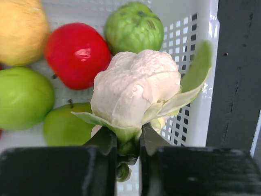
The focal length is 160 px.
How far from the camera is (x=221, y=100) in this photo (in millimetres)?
281

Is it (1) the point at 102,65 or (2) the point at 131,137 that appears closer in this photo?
(2) the point at 131,137

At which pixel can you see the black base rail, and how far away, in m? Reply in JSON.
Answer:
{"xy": [236, 81], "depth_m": 0.279}

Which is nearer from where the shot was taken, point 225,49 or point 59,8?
point 59,8

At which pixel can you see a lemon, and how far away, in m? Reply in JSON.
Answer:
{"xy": [22, 30], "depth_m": 0.163}

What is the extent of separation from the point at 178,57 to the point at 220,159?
0.170 m

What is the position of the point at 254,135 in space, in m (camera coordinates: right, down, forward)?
(0.235, 0.078, 0.300)

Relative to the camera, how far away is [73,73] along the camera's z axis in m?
0.176

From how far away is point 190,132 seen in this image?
6.76 inches

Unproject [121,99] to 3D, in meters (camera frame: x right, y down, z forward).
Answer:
(-0.006, 0.002, 0.090)

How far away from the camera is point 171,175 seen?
3.0 cm

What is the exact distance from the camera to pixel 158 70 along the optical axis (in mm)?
105

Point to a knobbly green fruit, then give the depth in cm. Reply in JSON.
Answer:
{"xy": [134, 27], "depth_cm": 17.4}

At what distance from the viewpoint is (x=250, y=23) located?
267 millimetres

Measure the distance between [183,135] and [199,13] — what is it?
0.130 m

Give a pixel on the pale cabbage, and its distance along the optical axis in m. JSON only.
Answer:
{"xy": [136, 87], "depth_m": 0.091}

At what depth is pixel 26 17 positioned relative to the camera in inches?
6.47

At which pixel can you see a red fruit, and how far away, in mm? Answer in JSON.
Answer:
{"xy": [75, 53], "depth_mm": 170}

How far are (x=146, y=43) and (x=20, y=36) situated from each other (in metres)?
0.132

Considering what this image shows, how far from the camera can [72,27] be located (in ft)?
0.573

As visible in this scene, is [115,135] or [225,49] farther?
[225,49]

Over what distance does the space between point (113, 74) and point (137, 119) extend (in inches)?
1.31
